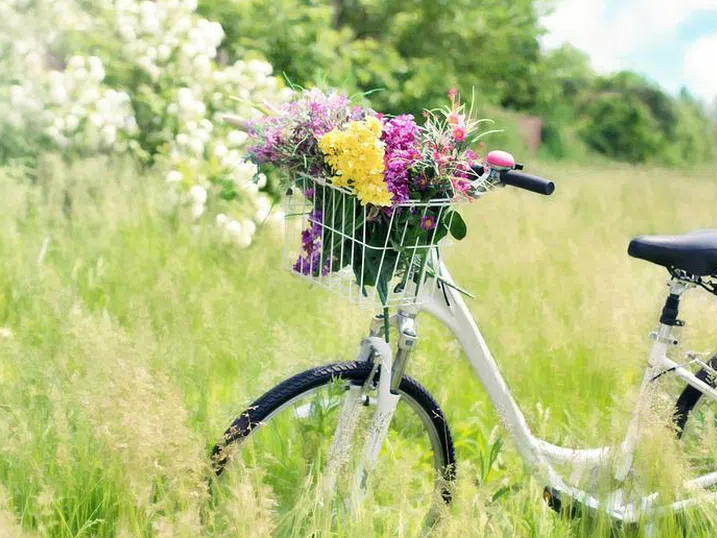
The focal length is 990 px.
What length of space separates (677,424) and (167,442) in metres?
1.51

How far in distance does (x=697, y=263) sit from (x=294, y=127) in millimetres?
1179

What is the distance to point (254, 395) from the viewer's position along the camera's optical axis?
10.8 ft

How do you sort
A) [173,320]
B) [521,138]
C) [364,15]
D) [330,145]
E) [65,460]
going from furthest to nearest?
[521,138], [364,15], [173,320], [65,460], [330,145]

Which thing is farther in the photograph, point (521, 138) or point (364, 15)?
point (521, 138)

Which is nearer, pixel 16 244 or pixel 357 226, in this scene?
pixel 357 226

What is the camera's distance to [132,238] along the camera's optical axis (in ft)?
18.0

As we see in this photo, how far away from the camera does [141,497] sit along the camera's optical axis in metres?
2.34

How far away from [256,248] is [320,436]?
9.60 feet

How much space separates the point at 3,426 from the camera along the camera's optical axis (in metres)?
2.75

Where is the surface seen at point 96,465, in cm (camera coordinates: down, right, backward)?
(53, -71, -271)

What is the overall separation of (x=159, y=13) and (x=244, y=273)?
8.22ft

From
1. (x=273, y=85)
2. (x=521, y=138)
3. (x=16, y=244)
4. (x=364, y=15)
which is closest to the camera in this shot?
(x=16, y=244)

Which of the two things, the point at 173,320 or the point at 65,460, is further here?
the point at 173,320

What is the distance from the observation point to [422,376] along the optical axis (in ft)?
12.4

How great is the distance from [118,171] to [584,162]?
13356 mm

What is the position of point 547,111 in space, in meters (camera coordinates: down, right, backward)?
(-3.50, 4.20, -21.99)

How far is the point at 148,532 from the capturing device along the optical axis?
2555 millimetres

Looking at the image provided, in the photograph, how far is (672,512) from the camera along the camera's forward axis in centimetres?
276

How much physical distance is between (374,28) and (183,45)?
8343 millimetres

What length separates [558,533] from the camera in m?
2.80

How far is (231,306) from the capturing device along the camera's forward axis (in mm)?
4113

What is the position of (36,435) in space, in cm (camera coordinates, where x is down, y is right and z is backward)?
(49, -94, -292)
